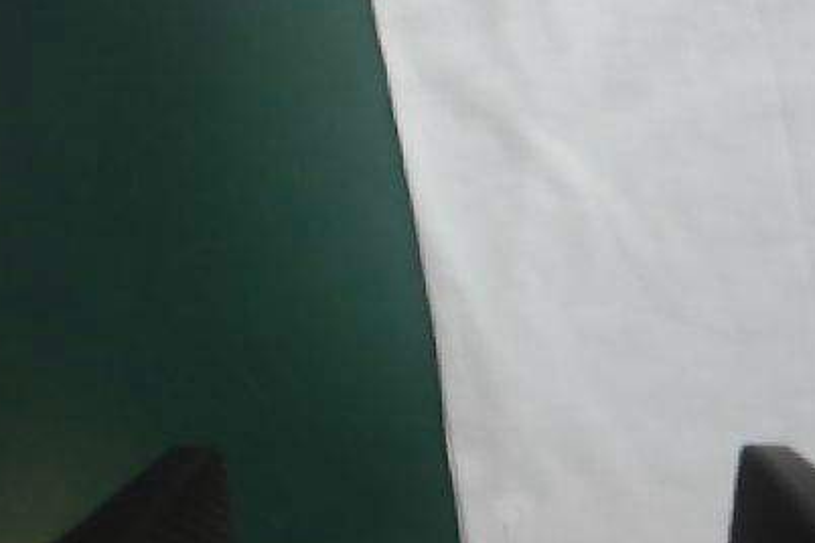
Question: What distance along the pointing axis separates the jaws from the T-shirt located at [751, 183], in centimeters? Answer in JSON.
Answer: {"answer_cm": 21.7}

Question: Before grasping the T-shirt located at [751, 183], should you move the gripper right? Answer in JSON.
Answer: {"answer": true}

